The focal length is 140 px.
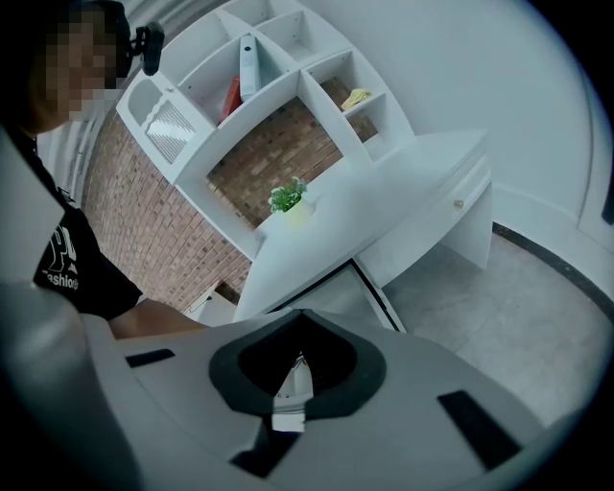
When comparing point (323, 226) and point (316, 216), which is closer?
point (323, 226)

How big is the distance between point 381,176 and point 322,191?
34.9 cm

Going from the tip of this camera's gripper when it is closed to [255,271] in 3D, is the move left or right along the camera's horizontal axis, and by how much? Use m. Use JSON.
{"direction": "left", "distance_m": 0.184}

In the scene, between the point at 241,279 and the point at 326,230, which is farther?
the point at 241,279

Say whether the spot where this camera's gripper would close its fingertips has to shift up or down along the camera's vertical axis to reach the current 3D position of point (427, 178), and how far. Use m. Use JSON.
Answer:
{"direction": "up", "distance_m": 0.198}

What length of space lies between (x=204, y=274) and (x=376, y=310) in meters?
1.229

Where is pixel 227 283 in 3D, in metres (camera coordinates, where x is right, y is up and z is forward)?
(-0.621, -0.362, 1.081)

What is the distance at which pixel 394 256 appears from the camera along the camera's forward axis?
1.010 feet

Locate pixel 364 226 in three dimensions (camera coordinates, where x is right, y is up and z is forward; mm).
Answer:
(138, 29, 315)

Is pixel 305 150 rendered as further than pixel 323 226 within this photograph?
Yes

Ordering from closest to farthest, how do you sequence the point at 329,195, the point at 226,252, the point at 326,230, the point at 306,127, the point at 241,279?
the point at 326,230 < the point at 329,195 < the point at 306,127 < the point at 226,252 < the point at 241,279

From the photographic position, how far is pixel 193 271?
100.5 cm

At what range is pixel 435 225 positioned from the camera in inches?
11.32

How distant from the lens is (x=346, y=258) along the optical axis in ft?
0.954

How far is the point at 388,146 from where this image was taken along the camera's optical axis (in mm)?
583

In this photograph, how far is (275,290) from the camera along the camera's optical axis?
1.201 feet

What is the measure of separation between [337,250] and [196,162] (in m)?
0.669

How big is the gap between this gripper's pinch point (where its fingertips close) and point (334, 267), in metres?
0.203

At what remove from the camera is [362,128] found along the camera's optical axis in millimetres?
715

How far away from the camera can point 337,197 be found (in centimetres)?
55.8

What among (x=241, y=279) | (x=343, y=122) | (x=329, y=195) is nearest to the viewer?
(x=343, y=122)

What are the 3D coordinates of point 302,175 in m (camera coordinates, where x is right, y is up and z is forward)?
(-0.006, 0.376, 0.816)

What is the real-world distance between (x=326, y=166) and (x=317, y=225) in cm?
51.1

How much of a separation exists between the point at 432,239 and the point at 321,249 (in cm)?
29.5

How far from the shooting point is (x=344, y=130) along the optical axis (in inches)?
20.08

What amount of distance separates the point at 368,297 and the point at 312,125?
34.85 inches

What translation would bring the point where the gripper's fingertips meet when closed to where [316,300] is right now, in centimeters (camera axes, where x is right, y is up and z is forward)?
(4.6, -13.7, 31.9)
